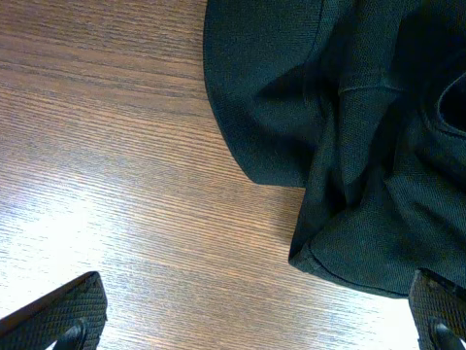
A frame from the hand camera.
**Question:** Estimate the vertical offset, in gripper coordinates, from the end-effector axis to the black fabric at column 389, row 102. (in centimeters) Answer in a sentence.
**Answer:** In the gripper's own frame, the vertical correction needed to align with the black fabric at column 389, row 102 is 3.7cm up.

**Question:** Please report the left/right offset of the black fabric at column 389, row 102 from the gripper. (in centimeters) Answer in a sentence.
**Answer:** The side-to-side move that centers the gripper on the black fabric at column 389, row 102 is 6.3cm right.

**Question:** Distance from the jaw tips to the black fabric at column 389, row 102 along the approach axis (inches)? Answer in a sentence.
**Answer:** The approach depth from the fingertips to the black fabric at column 389, row 102 is about 3.2in.

